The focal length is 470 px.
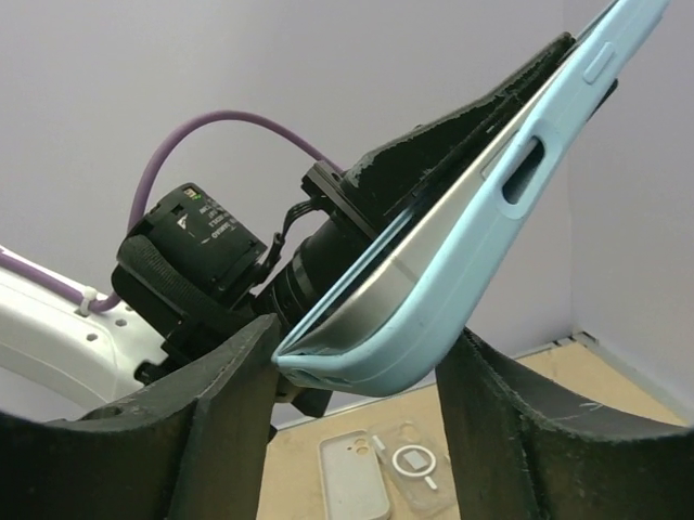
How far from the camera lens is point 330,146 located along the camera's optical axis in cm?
66.6

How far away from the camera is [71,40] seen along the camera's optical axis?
61.4 centimetres

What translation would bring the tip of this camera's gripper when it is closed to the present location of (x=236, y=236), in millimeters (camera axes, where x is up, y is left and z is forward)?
(40, 57, 88)

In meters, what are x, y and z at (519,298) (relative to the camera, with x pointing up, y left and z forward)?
(-0.066, -0.298, 0.799)

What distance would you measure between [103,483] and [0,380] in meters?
0.797

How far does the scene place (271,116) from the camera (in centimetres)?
64.1

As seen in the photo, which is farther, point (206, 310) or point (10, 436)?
point (206, 310)

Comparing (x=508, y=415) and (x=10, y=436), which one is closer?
(x=10, y=436)

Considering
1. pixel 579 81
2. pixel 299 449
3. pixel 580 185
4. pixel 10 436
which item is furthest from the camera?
pixel 580 185

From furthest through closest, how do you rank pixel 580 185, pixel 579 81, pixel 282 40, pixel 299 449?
pixel 580 185
pixel 299 449
pixel 282 40
pixel 579 81

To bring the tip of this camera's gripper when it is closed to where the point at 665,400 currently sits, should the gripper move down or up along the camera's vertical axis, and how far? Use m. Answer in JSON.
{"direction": "down", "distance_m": 0.160}

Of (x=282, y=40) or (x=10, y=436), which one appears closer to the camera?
(x=10, y=436)

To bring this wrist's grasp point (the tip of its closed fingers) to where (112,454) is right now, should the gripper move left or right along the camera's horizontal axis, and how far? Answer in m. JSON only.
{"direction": "left", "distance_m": 0.026}

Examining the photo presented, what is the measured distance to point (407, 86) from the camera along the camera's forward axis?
2.153ft

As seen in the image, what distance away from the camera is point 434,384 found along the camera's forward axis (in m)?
0.746

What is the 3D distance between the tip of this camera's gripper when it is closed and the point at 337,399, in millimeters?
647

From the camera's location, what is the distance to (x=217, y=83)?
0.624 m

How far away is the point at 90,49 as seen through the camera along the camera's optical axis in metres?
0.617

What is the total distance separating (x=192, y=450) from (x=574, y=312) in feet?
2.870

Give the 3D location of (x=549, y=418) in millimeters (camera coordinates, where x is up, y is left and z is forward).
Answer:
(-23, -30, 68)

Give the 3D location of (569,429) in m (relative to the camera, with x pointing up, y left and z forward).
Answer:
(-0.022, -0.029, 0.059)

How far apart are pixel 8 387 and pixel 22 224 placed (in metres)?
0.236

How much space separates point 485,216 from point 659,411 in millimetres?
673

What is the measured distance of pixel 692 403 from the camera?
590 millimetres

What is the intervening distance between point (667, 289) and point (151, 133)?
718mm

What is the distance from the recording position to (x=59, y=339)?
265 millimetres
